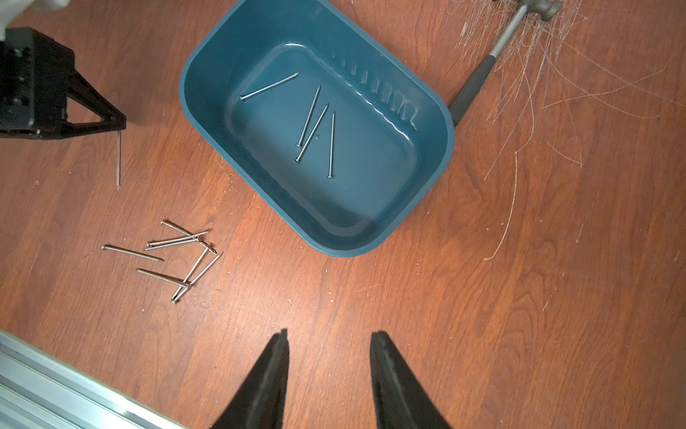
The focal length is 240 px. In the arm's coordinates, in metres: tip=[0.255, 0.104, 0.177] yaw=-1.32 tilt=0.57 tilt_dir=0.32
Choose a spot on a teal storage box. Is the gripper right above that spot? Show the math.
Teal storage box: pixel (438, 148)
Spot straight below the gripper: (343, 281)
Offset right in the image ≈ 0.087 m
Offset up in the image ≈ 0.117 m
Image right, in the arm's axes = (cos(yaw), sin(yaw)) = (cos(-1.32), sin(-1.32)) = (0.248, -0.969)
Image up, in the arm's axes = (-sin(yaw), cos(yaw)) = (0.969, 0.248)
Move = offset right · image right + offset up · image up = 0.087 · (0.248, -0.969) + 0.117 · (0.969, 0.248) = (0.135, -0.055) m
New position = tip + move = (0.255, 0.104) + (0.135, -0.055) = (0.390, 0.049) m
Length of the move = √(0.135² + (-0.055)²) = 0.146 m
Lined up (within 0.02 m)? 0.146 ≥ 0.02, so no
